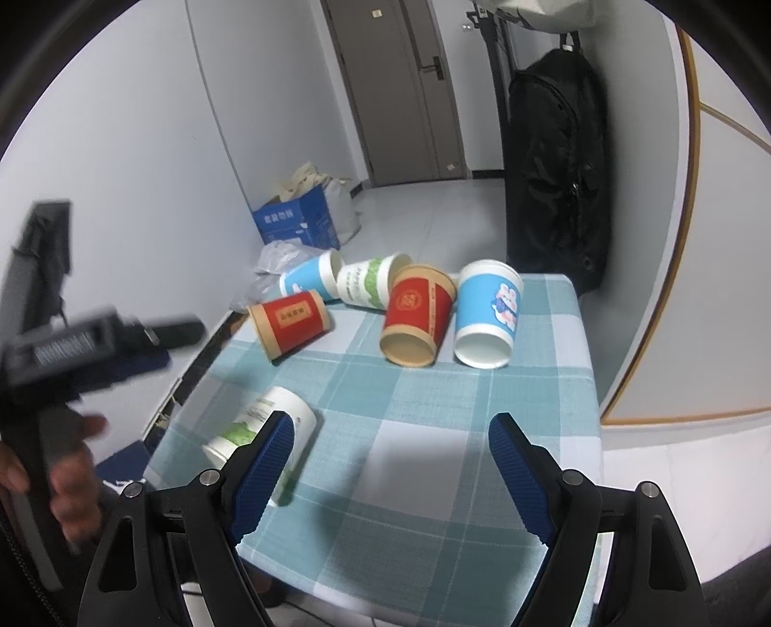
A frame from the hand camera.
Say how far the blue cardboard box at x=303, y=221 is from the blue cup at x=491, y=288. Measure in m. ~1.227 m
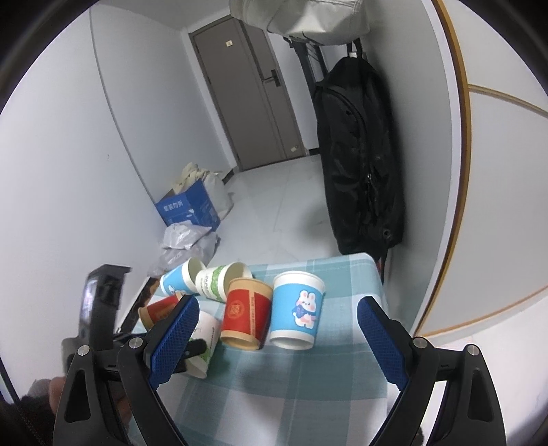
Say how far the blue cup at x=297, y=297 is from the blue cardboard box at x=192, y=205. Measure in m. ~1.241 m
